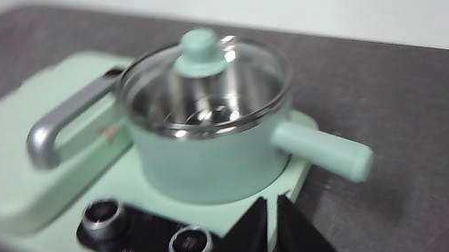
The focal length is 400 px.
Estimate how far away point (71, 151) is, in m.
0.38
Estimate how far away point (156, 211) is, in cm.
36.3
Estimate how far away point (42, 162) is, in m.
0.35
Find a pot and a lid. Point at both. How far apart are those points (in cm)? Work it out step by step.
Pot: pixel (204, 101), depth ~ 42.6 cm
Lid: pixel (180, 87), depth ~ 42.0 cm
Offset in the image plane ~ 2.8 cm
Depth offset = 42.6 - 42.0 = 0.6 cm
Straight-line distance = sqrt(offset in the image plane**2 + depth offset**2) = sqrt(2.8**2 + 0.6**2) = 2.9 cm
